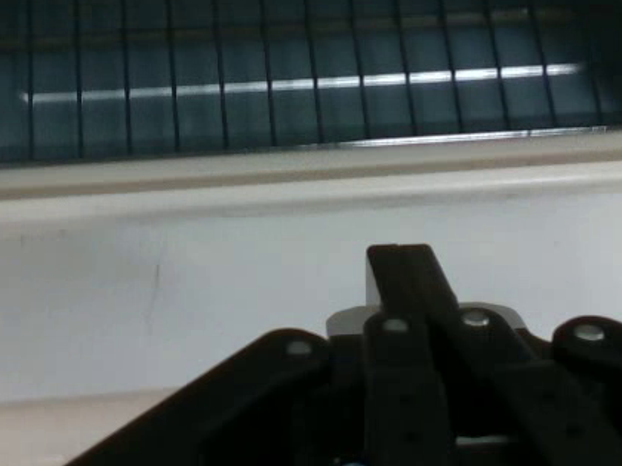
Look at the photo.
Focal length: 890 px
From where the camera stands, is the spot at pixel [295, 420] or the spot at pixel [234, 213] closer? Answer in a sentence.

Checking the spot at pixel [295, 420] against the spot at pixel [234, 213], the one with less depth is the spot at pixel [295, 420].

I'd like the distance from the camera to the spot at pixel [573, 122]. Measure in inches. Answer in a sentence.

The distance from the camera to the spot at pixel [573, 122] is 18.4 in.

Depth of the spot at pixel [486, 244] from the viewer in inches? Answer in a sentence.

The spot at pixel [486, 244] is at a depth of 18.7 in.

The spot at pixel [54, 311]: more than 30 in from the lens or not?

no

